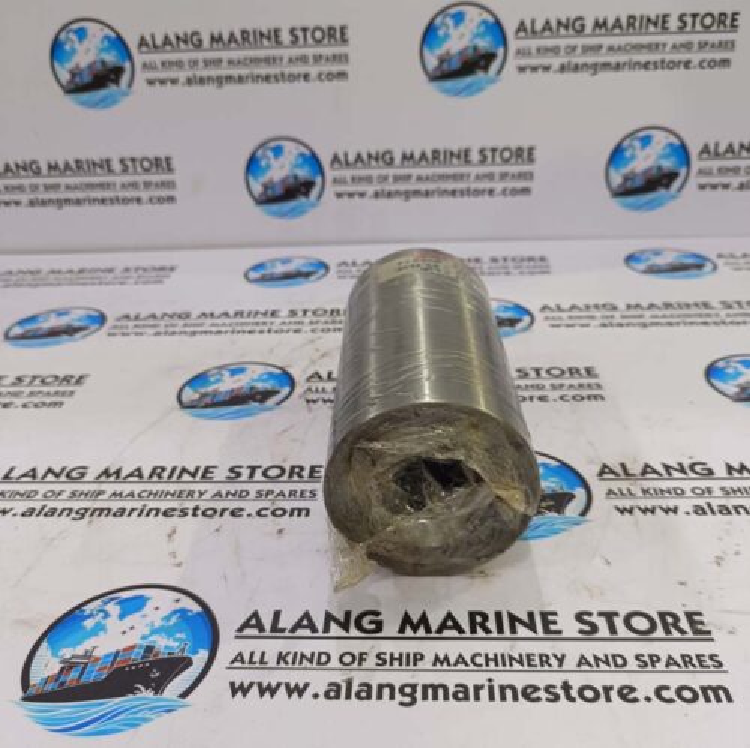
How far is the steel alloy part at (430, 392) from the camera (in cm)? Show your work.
Edges: (428, 248), (426, 575)
Physical size: about 17.5 cm
Size in the image = sqrt((428 - 426)^2 + (575 - 248)^2) = 327 px
Focal length: about 720 px
Depth = focal length * physical size / size in the image = 720 * 17.5 / 327 = 38.5 cm
